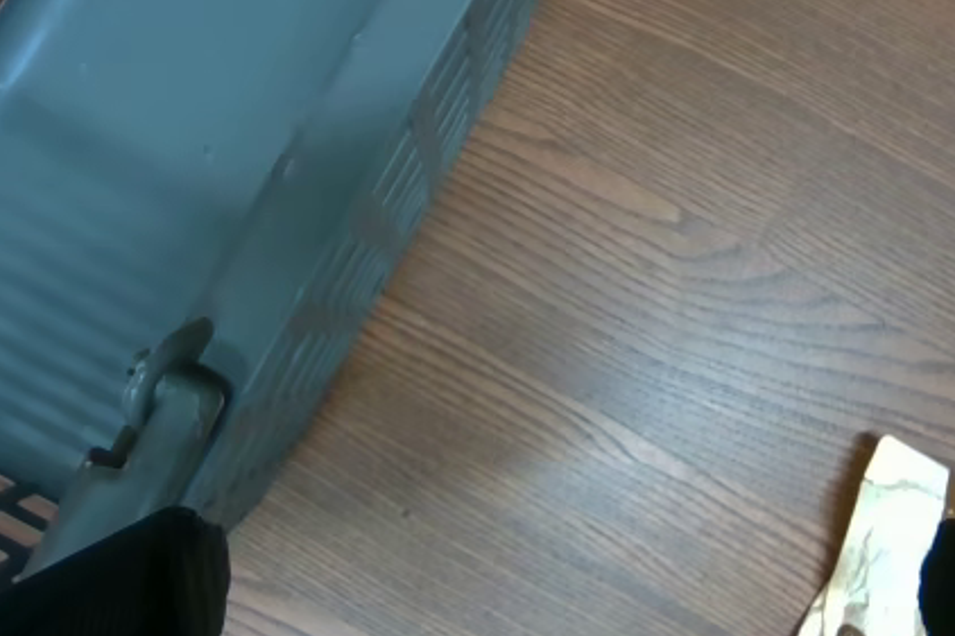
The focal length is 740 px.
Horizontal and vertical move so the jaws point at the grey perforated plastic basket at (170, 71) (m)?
left by 0.213 metres, then up by 0.006 metres
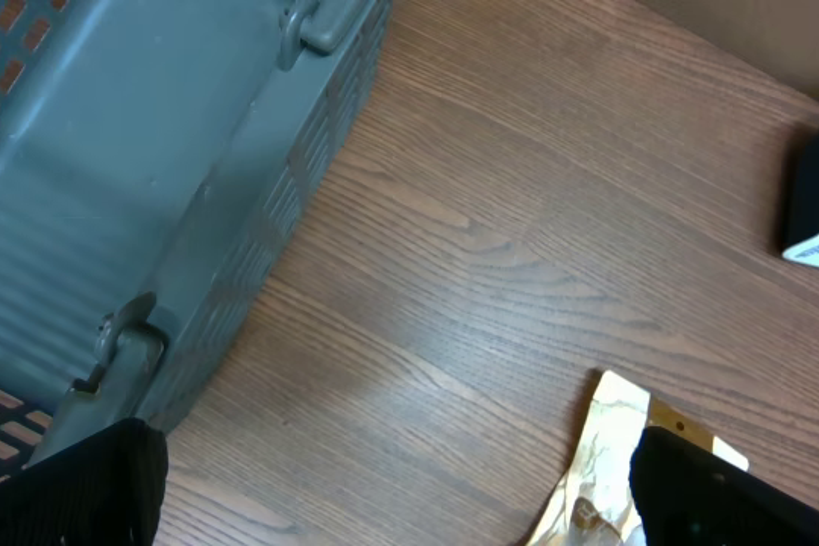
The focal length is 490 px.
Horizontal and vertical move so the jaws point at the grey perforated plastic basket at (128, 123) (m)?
left by 0.213 metres, then up by 0.008 metres
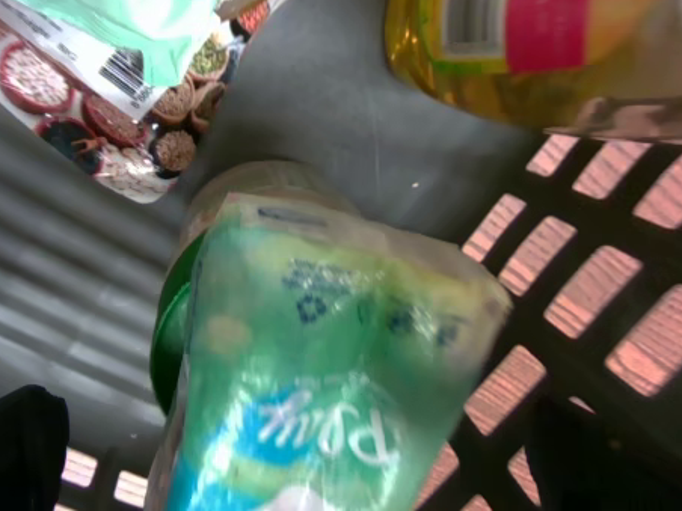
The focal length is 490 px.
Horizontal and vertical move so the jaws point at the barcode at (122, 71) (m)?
left by 0.047 metres, then up by 0.054 metres
